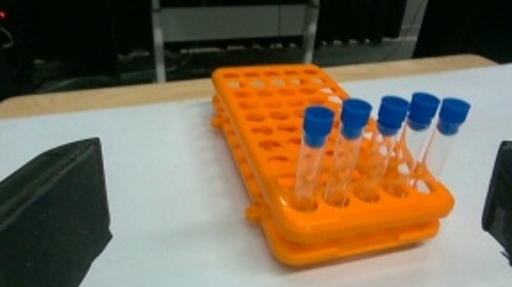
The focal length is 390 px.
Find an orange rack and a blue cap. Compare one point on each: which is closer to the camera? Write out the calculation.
Orange rack: at (264, 95), depth: about 38.0 cm
Blue cap: at (318, 116), depth: about 21.6 cm
Comparison: 21.6 < 38.0
Closer: blue cap
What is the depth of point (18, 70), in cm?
158.2
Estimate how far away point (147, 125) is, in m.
0.402
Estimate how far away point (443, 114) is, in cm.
23.6
